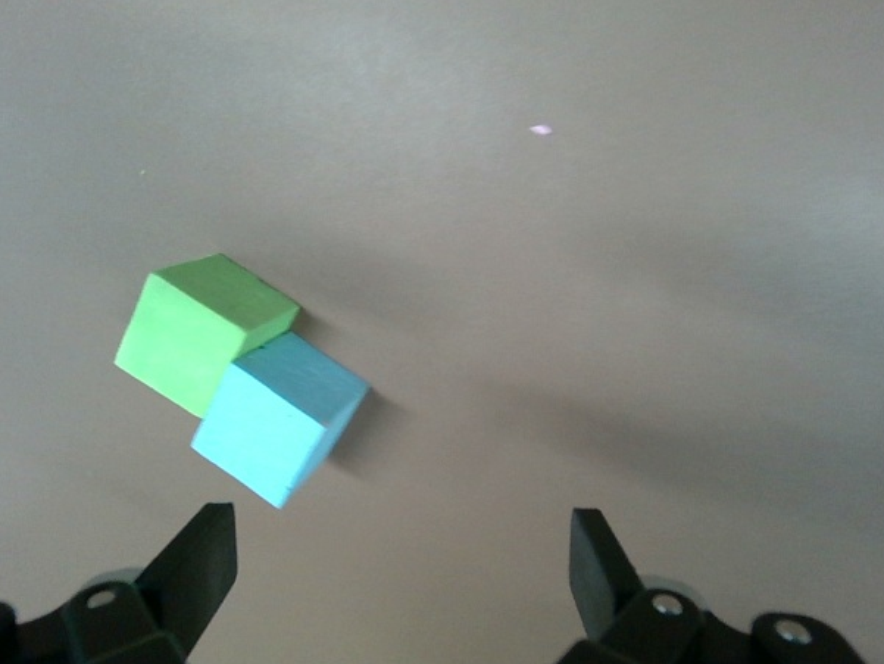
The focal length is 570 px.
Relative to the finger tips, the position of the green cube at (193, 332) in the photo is higher.
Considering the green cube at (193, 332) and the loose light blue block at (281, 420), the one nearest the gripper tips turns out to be the loose light blue block.
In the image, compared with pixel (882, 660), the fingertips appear higher.
